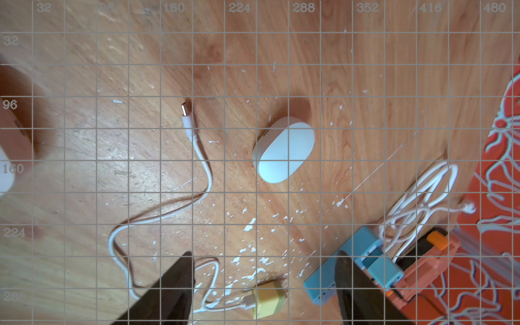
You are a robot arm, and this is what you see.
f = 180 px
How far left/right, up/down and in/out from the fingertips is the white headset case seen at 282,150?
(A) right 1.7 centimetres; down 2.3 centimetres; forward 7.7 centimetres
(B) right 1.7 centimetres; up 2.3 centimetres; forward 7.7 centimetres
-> B
